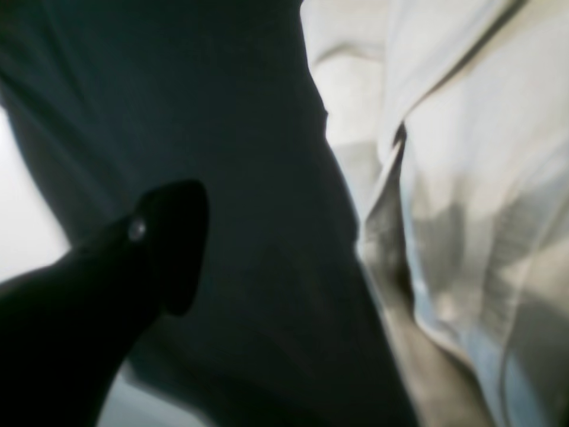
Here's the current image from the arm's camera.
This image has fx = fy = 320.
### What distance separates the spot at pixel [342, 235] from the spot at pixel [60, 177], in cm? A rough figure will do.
roughly 30 cm

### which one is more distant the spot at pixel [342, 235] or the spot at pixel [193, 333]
the spot at pixel [193, 333]

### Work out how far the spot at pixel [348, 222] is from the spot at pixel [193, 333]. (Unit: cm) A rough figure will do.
roughly 25 cm

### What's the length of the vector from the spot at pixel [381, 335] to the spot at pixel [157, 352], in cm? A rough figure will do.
roughly 31 cm

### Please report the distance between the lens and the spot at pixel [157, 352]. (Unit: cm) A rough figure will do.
roughly 43 cm

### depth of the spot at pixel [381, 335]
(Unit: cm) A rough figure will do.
roughly 25 cm

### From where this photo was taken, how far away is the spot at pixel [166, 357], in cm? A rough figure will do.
roughly 43 cm

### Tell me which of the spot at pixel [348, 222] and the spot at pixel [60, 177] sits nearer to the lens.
the spot at pixel [348, 222]

